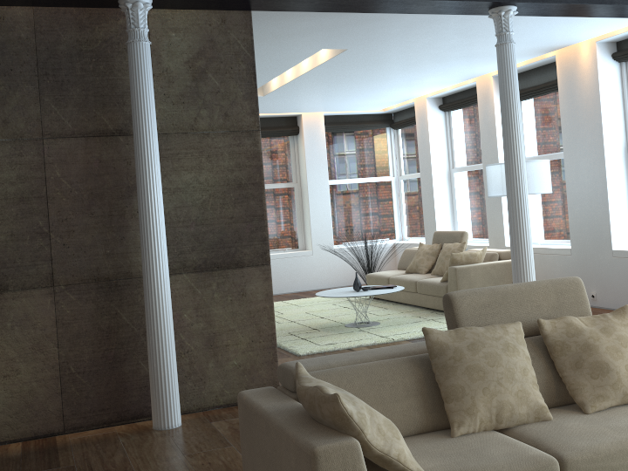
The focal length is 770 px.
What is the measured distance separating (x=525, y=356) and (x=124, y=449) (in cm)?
262

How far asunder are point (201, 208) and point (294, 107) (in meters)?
6.79

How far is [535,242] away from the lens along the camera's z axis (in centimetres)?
1043

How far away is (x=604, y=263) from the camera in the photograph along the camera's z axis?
8735 mm

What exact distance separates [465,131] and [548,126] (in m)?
2.00

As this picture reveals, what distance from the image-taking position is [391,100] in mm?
12175

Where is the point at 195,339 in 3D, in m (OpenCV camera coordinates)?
(-0.85, 0.75, 5.59)

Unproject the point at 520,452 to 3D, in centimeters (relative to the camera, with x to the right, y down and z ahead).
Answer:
(80, 84, 305)

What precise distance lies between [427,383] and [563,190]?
697cm

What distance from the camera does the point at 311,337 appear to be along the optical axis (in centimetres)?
834

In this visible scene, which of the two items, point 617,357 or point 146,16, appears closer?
point 617,357

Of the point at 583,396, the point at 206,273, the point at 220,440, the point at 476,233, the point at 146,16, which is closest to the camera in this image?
the point at 583,396

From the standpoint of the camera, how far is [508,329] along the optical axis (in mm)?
3590

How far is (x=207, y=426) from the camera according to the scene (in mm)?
5203

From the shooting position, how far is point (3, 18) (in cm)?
512

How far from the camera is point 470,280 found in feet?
29.6

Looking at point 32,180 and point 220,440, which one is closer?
point 220,440

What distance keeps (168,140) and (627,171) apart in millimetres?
5561

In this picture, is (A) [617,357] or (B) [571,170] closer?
(A) [617,357]

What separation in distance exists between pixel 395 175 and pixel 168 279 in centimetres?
921

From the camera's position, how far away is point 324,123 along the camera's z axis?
1346 cm

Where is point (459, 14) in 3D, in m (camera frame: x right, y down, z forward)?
(1.20, -1.82, 6.29)

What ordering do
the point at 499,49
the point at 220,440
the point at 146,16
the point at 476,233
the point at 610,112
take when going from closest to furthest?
the point at 220,440 → the point at 146,16 → the point at 499,49 → the point at 610,112 → the point at 476,233
